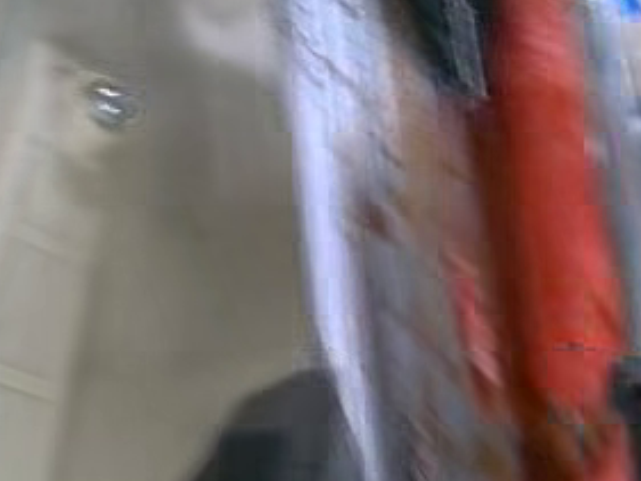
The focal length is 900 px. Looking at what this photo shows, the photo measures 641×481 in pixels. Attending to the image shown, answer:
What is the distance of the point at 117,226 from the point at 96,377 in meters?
0.038

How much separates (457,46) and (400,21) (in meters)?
0.011

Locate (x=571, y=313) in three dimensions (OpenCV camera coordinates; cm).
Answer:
(4.2, 1.2, 14.6)

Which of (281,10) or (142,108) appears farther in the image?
(142,108)

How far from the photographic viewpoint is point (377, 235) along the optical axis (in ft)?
0.436

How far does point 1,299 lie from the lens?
194mm

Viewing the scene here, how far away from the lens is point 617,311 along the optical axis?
0.523 feet

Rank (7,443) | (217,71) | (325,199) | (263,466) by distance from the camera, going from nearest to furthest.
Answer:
(263,466)
(325,199)
(7,443)
(217,71)

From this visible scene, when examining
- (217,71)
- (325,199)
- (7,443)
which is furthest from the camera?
(217,71)

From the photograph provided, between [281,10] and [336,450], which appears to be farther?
[281,10]

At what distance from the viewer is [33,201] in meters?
0.208

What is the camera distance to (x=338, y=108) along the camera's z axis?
0.134 metres

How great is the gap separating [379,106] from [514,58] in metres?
0.033

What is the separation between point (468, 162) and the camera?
162mm

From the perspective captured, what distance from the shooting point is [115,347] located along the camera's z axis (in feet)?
0.692

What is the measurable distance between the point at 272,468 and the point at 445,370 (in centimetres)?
6.0

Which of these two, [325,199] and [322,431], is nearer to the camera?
[322,431]

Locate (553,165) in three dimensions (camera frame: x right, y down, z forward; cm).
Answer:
(4.2, -1.3, 15.9)

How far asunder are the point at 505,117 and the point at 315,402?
0.086 m

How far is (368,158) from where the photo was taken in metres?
0.137

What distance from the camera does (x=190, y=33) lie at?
26.6cm

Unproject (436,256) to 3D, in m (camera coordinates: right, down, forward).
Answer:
(0.019, 0.003, 0.145)

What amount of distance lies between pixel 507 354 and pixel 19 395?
10.3 centimetres
